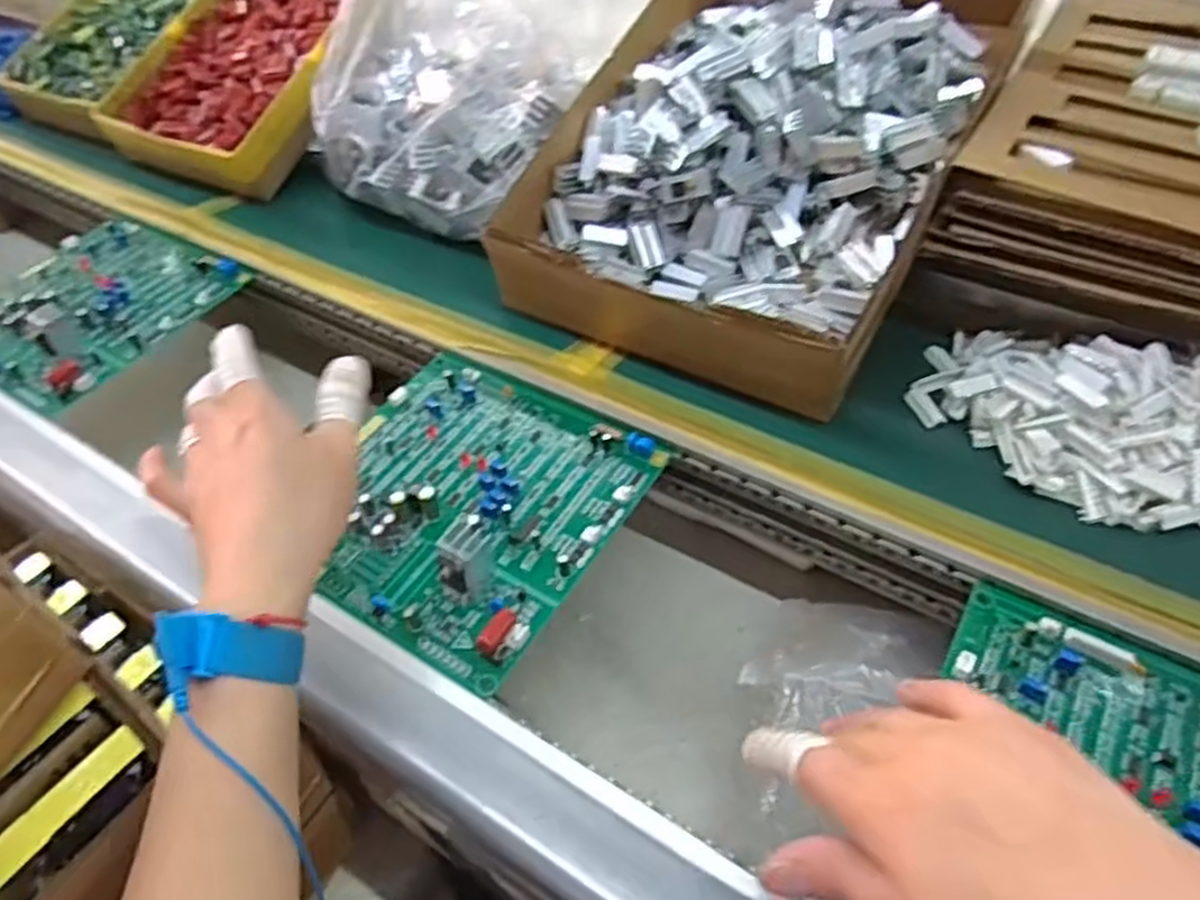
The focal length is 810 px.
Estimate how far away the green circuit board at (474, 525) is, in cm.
45.6
